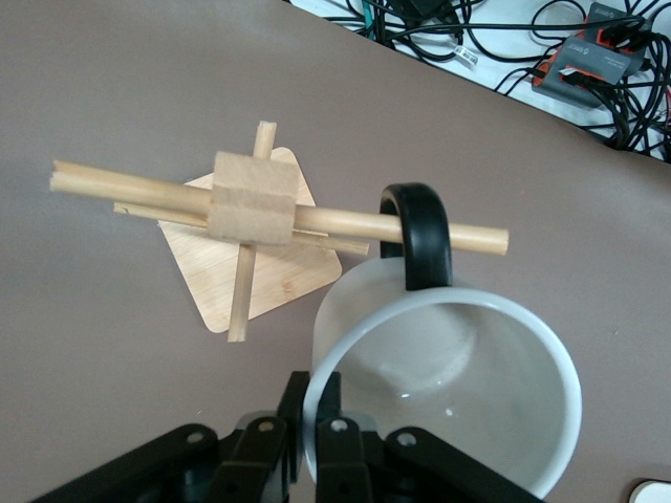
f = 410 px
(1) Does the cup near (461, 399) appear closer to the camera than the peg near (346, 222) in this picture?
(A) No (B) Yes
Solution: A
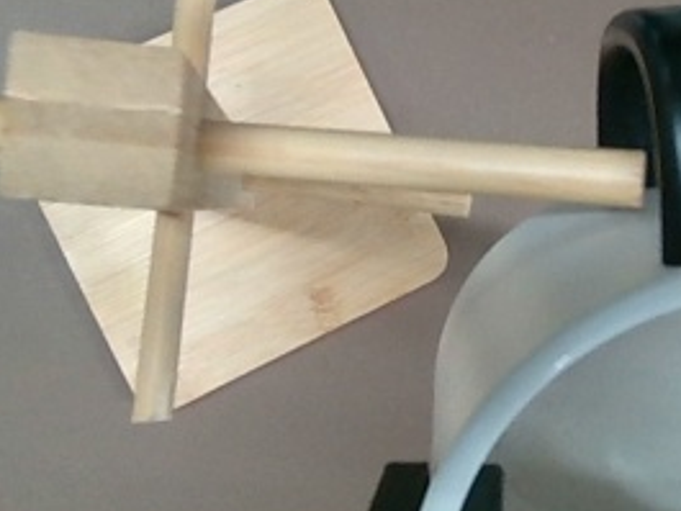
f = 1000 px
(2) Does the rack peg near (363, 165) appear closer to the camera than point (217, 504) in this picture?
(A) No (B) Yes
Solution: B
